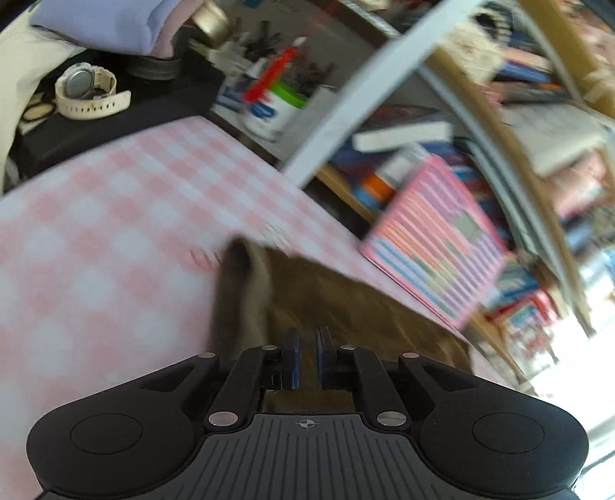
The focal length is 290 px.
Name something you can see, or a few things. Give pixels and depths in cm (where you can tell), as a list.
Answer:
- wristwatch [87,92]
- mat [96,231]: 17.3 cm

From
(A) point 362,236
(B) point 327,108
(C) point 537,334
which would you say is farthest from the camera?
(C) point 537,334

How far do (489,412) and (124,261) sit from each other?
22.1 cm

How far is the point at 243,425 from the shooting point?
2.30 inches

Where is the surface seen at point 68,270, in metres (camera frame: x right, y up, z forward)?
(-0.159, -0.003, 0.141)

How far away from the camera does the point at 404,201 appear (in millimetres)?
432

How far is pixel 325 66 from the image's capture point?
53.3cm

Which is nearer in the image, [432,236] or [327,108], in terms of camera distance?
[327,108]

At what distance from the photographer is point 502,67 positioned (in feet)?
1.05

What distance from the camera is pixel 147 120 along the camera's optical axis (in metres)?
0.27

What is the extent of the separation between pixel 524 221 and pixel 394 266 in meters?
0.30

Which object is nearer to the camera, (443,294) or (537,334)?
(443,294)

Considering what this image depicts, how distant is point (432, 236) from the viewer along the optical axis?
0.46 m

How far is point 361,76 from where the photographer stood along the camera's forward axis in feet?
1.16

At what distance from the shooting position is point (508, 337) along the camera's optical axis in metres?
0.68

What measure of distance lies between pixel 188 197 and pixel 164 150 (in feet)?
0.27

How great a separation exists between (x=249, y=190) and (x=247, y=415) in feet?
1.05

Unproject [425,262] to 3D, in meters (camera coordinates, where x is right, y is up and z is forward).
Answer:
(0.203, 0.006, 0.473)
